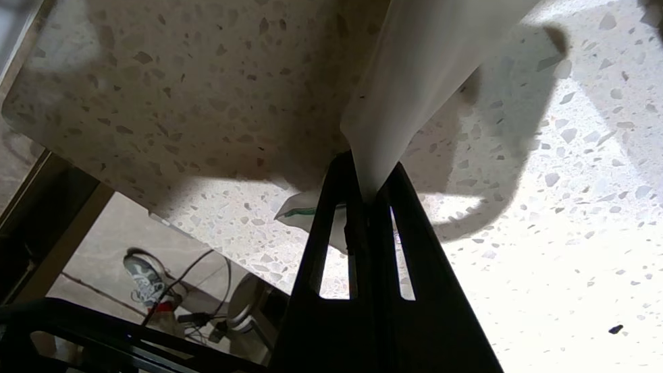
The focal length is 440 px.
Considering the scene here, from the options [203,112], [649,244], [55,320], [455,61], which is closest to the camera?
[455,61]

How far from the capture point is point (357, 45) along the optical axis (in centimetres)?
11.3

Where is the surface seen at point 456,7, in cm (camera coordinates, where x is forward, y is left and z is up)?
(9.1, -2.6, 3.7)

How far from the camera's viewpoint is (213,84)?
0.122 metres

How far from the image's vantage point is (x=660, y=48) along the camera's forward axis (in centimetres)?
10.8

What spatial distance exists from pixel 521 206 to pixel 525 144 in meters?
0.025

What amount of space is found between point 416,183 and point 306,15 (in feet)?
0.202

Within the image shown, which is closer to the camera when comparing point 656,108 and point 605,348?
point 656,108

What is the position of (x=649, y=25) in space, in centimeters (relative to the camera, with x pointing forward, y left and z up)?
(10.5, -7.5, 3.8)

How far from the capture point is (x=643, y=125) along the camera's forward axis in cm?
12.2

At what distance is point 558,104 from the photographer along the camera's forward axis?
11.9 cm

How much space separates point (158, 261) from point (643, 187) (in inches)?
61.72

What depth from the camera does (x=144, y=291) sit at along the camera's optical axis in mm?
1552

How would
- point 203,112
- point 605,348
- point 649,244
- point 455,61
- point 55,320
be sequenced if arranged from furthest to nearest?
point 55,320 > point 605,348 > point 649,244 > point 203,112 > point 455,61

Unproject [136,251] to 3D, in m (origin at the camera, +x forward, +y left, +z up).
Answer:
(1.487, 0.666, -0.220)

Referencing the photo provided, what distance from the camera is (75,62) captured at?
0.120 metres

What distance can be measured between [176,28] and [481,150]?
3.57 inches

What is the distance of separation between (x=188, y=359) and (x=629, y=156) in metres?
0.278

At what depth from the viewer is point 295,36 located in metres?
0.112

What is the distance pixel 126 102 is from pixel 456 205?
10.6 centimetres

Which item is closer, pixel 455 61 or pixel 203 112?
pixel 455 61

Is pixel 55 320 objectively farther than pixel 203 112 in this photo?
Yes

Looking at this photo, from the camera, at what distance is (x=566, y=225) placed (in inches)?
5.83
